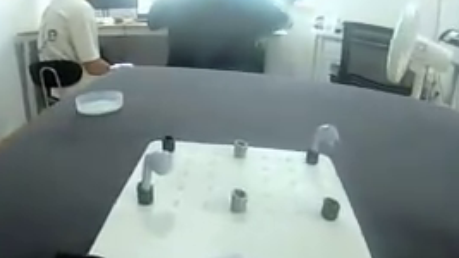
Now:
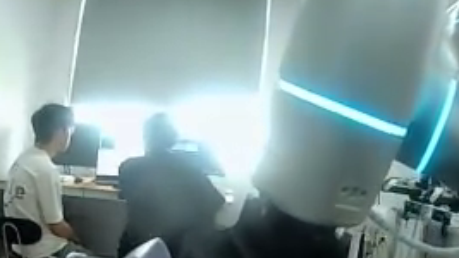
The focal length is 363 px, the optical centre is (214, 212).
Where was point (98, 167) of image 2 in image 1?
[139, 7]
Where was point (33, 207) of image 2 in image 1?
[66, 47]
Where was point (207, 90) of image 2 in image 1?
out of view
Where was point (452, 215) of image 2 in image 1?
out of view
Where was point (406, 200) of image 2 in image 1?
out of view
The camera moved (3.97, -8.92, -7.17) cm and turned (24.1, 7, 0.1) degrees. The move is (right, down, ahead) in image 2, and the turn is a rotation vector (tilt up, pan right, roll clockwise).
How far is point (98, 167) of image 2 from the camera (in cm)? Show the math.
In image 1: (139, 7)
Lens distortion: too large to triangulate
Estimated depth ≈ 267.6 cm
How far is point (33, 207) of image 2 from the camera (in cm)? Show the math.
In image 1: (66, 47)
Lens distortion: too large to triangulate
Estimated depth ≈ 163.6 cm
